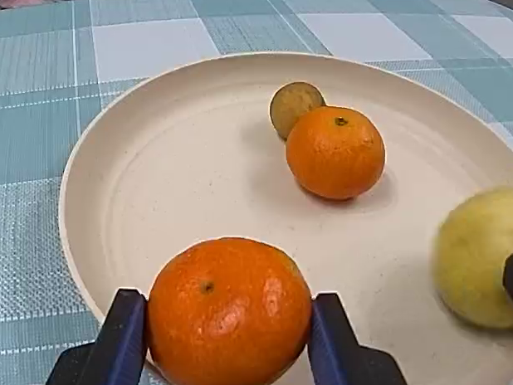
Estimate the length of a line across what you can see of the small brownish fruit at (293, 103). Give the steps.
Actual size: about 2.6 cm
Edges: (271, 124), (314, 85)
Size in the image = sqrt((314 - 271)^2 + (124 - 85)^2) = 58 px
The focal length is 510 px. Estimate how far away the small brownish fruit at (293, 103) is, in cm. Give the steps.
Distance from the camera = focal length * actual size / size in the image = 510 * 2.6 / 58 = 22.9 cm
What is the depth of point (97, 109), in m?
0.256
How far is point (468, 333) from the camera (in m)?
0.164
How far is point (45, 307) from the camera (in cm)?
16.7
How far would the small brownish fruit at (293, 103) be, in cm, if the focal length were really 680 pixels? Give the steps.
Distance from the camera = focal length * actual size / size in the image = 680 * 2.6 / 58 = 30.5 cm
